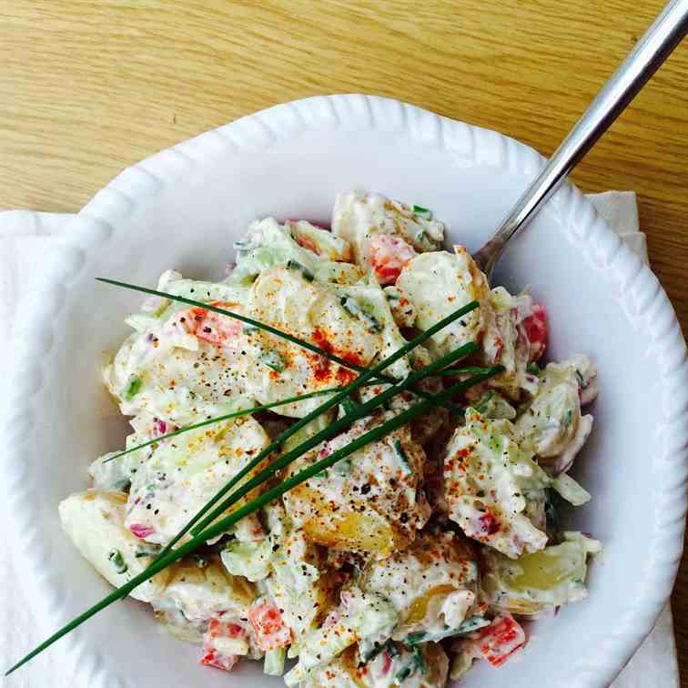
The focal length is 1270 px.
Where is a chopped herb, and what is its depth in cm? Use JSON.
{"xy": [448, 632], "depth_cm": 36.8}
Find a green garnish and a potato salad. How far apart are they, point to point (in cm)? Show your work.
Green garnish: at (253, 509), depth ≈ 34.8 cm
Potato salad: at (365, 516), depth ≈ 35.7 cm
Gap across the image ≈ 3.1 cm
Depth gap = 35.7 − 34.8 = 0.9 cm
Distance = √(gap across the image² + depth gap²) = √(3.1² + 0.9²) = 3.2 cm
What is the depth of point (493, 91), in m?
0.458
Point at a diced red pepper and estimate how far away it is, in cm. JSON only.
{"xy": [216, 325], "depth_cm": 37.4}
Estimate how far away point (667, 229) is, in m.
0.461
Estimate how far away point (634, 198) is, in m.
0.453
